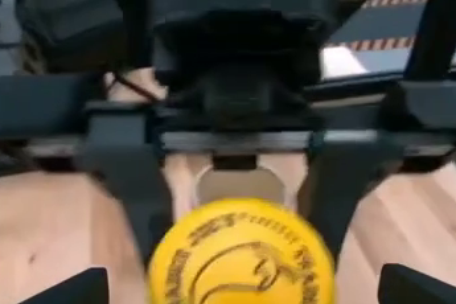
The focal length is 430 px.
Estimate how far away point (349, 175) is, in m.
0.15
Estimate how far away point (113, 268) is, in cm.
35.2
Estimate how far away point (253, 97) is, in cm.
14.8
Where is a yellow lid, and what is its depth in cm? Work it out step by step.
Location: (241, 266)
Opposite edges: (150, 293), (333, 293)
Size in the image = 333 - 150 = 183 px
Actual size: about 4.6 cm
Distance = focal length * actual size / size in the image = 430 * 4.6 / 183 = 10.8 cm
